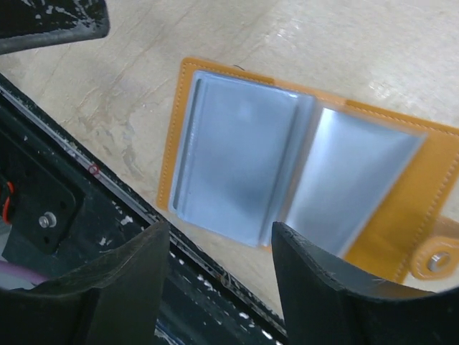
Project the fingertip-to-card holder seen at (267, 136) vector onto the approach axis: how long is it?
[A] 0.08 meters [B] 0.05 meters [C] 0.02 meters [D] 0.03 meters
B
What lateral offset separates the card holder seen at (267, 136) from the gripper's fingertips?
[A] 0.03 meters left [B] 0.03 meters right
B
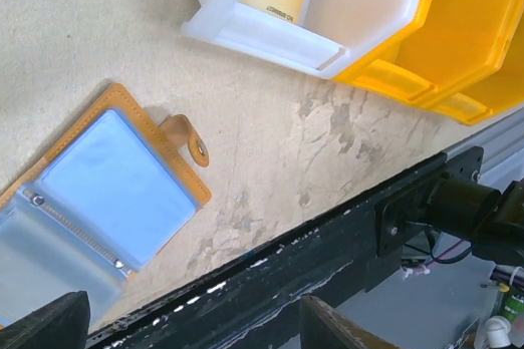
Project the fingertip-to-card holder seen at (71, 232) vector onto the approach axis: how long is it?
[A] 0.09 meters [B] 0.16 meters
A
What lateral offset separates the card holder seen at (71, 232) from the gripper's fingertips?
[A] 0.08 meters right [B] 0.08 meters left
B
